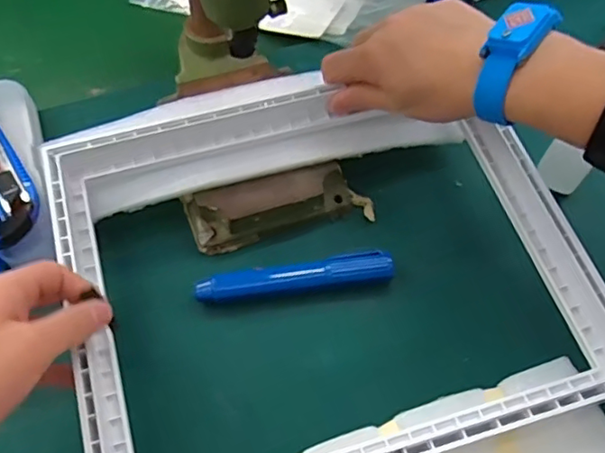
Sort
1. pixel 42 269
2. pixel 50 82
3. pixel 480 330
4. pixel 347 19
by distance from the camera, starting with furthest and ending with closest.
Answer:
pixel 50 82
pixel 347 19
pixel 480 330
pixel 42 269

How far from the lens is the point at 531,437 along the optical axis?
33.2 centimetres

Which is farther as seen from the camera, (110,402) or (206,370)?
(206,370)

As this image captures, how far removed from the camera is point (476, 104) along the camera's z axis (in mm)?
360

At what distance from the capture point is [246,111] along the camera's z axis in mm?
430

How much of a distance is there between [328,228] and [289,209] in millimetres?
40

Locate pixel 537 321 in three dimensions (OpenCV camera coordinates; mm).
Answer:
(161, 66, 392)

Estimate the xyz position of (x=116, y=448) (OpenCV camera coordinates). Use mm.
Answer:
(-108, 130, 324)

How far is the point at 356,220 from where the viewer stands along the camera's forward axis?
0.457 metres

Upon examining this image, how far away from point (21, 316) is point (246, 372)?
0.522 ft

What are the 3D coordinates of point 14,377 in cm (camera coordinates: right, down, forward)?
(-13.3, 7.1, 26.1)

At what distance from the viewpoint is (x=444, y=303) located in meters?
0.418

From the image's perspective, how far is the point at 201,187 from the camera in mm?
431

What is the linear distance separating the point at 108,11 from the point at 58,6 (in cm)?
6.2

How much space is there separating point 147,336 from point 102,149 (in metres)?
0.135

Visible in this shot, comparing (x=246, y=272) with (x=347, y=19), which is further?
(x=347, y=19)

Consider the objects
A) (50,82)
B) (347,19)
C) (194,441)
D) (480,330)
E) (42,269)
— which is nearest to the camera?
(42,269)

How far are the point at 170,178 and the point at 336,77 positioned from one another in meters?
0.141

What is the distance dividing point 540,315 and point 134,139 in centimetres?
30.9

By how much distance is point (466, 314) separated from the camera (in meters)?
0.411

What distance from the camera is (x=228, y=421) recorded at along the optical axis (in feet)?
1.226

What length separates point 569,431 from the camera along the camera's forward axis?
339 millimetres

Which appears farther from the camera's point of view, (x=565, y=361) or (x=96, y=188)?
(x=96, y=188)
